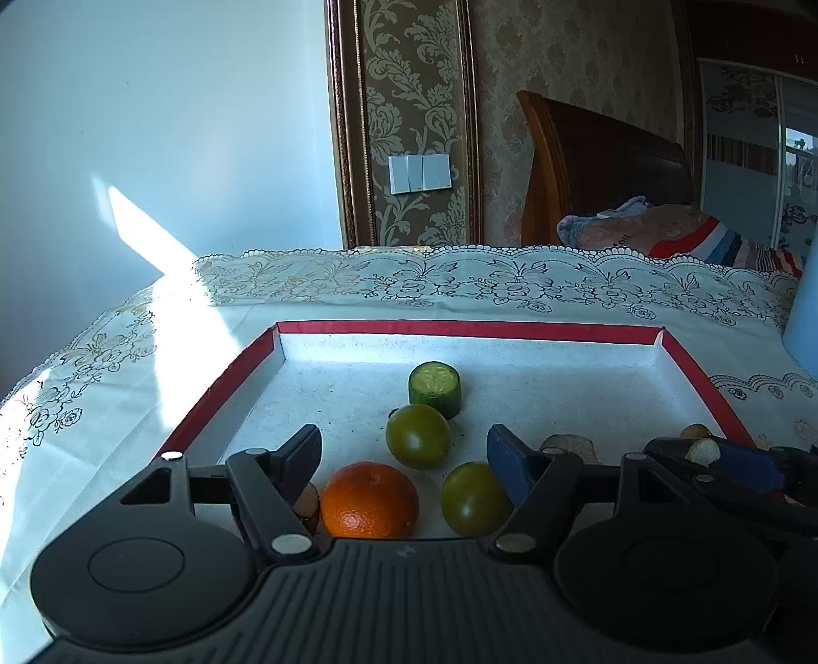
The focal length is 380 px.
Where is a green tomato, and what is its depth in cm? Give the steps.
Location: (418, 436)
Endpoints: (385, 437), (451, 437)
Size in the image = 451 − 385 = 66 px
Actual size ≈ 3.4 cm
Depth = focal length × actual size ÷ size in the image = 380 × 3.4 ÷ 66 = 19.6 cm
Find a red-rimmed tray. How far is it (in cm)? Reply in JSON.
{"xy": [460, 329], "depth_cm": 27.6}
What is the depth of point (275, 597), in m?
0.04
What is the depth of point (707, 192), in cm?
237.6
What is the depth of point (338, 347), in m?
0.29
